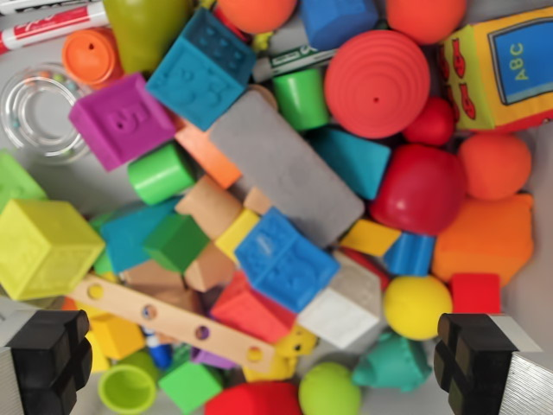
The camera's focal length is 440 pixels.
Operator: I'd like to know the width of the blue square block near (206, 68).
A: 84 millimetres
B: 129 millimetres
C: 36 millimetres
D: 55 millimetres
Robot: D
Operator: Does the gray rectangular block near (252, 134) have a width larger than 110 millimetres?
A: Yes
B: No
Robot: B
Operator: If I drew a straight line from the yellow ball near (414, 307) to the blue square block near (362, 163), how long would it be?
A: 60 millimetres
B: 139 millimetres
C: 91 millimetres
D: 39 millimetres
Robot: B
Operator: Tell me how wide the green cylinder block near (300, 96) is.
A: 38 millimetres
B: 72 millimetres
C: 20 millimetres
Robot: A
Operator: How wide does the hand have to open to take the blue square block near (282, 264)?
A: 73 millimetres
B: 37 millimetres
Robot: A
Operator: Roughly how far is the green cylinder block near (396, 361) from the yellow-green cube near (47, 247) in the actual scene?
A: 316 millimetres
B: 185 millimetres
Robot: A
